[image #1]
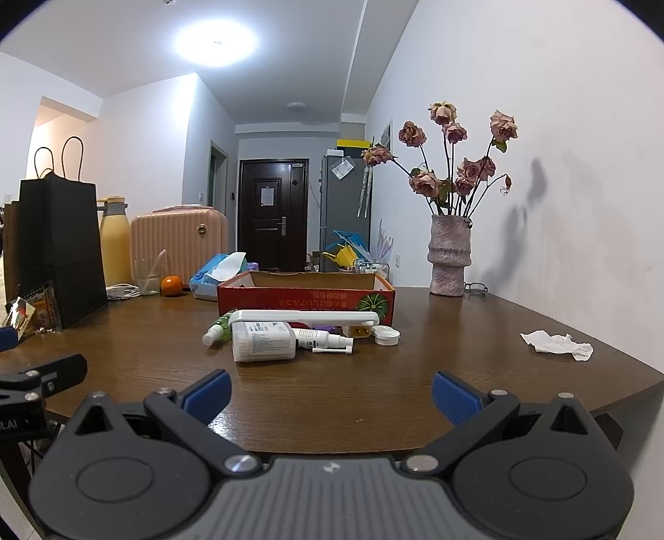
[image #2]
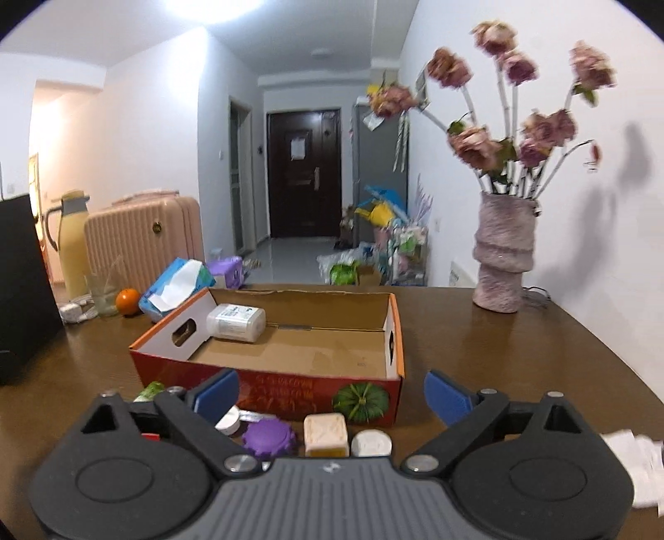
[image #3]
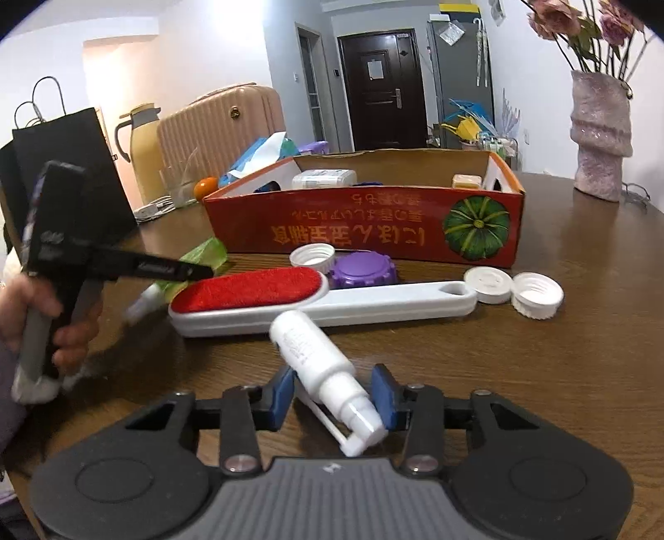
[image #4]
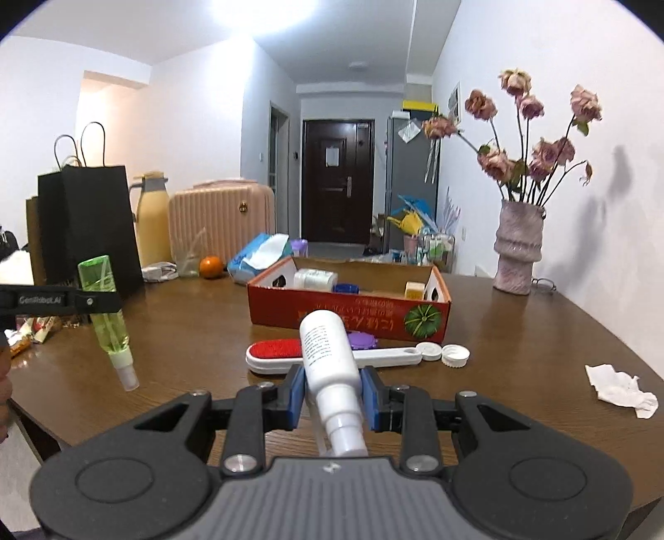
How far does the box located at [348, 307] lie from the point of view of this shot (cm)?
~47.8 cm.
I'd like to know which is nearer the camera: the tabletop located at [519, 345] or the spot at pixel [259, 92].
The tabletop located at [519, 345].
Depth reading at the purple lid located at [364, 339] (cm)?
~44.6 cm.
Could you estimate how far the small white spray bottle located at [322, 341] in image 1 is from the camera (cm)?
~44.3 cm.
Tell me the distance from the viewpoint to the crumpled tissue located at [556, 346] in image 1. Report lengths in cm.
~44.1 cm.
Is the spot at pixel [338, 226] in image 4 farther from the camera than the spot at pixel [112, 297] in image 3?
Yes.
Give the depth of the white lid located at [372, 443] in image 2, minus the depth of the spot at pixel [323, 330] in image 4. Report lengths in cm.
12.4 cm.
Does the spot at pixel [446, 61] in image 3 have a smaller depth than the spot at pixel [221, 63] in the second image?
Yes.
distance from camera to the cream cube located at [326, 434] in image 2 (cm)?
~27.0 cm.
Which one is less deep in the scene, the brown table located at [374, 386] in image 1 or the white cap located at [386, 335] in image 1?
The brown table.
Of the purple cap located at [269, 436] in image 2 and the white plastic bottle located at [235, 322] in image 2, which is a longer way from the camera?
The white plastic bottle.
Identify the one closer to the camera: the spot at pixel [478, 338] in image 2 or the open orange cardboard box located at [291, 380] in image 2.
The open orange cardboard box located at [291, 380] in image 2.
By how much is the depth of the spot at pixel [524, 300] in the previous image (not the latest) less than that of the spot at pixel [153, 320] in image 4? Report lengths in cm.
33.6 cm.
